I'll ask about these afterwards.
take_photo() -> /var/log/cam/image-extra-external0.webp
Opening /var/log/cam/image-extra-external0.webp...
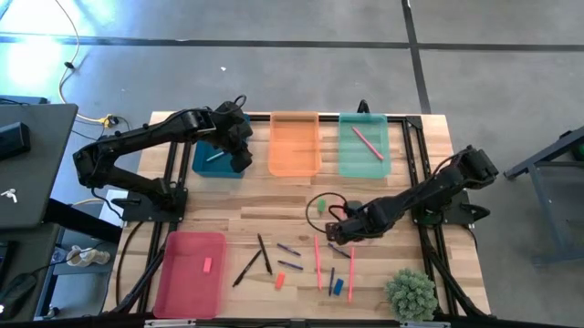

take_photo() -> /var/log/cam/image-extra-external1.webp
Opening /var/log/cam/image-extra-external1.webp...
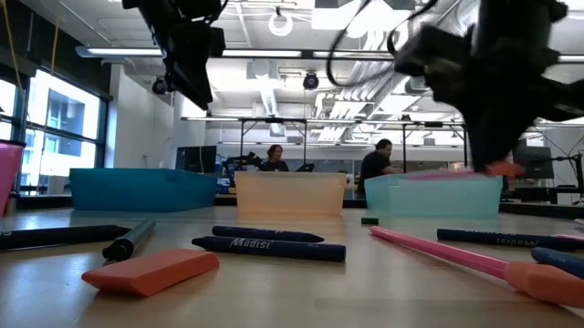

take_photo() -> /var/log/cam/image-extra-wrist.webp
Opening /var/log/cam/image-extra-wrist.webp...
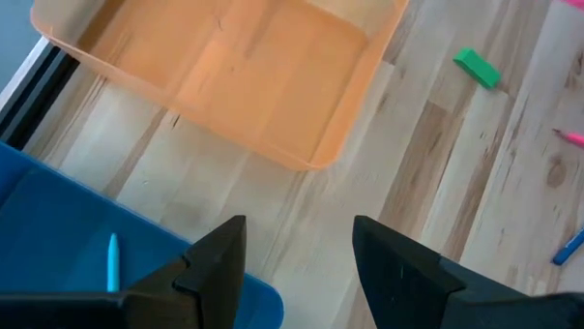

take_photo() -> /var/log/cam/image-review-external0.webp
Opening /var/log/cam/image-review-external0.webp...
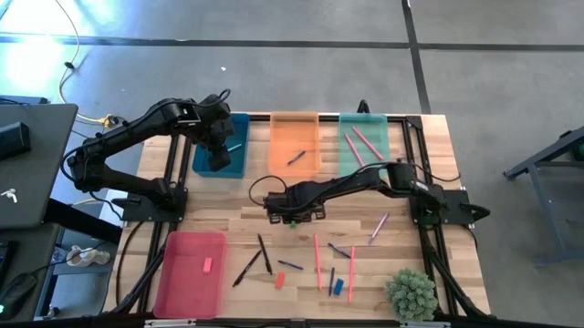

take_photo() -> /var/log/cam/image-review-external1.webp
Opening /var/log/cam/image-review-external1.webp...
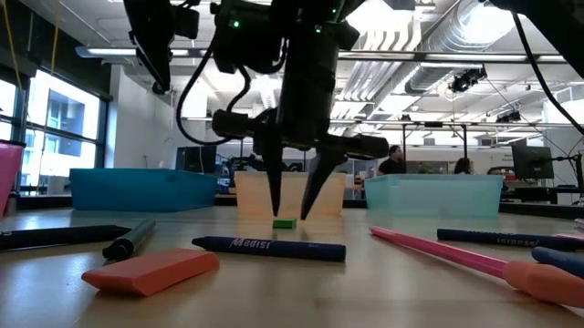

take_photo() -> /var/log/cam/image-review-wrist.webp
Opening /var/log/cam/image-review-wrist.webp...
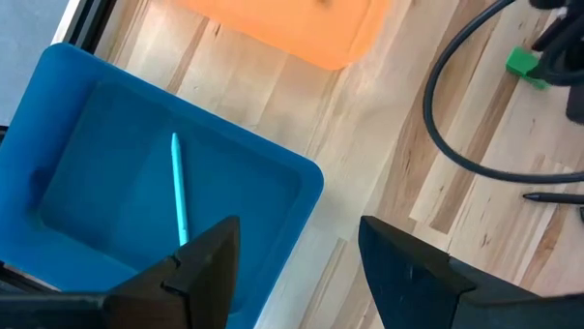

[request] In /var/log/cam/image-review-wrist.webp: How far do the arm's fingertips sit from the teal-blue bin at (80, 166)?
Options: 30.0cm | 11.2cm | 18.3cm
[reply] 30.0cm
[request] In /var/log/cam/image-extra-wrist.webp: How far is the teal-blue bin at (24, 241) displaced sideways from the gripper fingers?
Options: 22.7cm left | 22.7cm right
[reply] 22.7cm left
